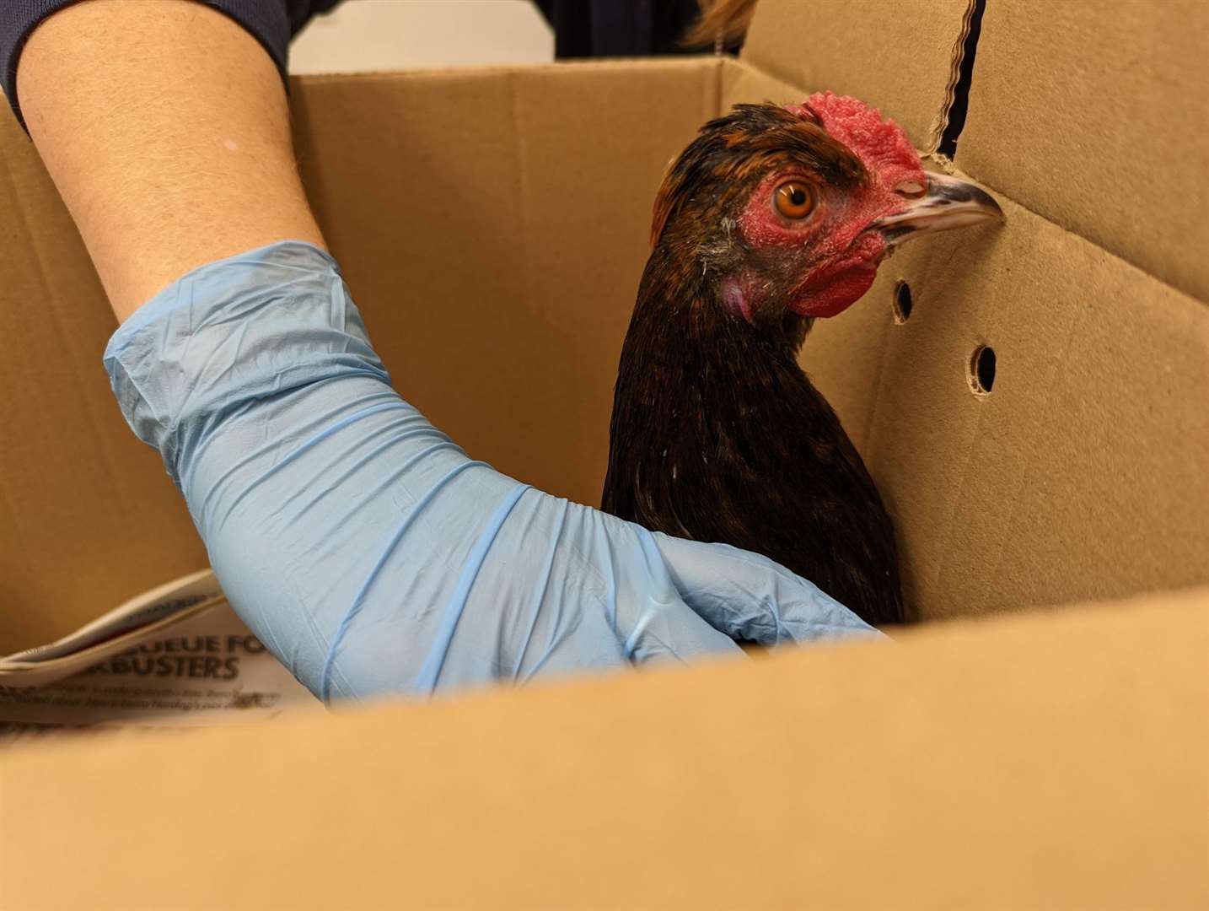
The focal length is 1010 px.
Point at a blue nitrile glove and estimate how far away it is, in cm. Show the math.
Location: (401, 509)
Edge pixels: (105, 351), (867, 629)
Span in pixels = √((867 - 105)² + (629 - 351)²) = 811 px
Physical span ≈ 19.0 cm
Distance from the camera = focal length × physical span / span in pixels = 1010 × 19.0 / 811 = 23.7 cm
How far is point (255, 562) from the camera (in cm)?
22.7
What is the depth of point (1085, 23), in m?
0.201
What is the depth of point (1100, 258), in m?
0.205
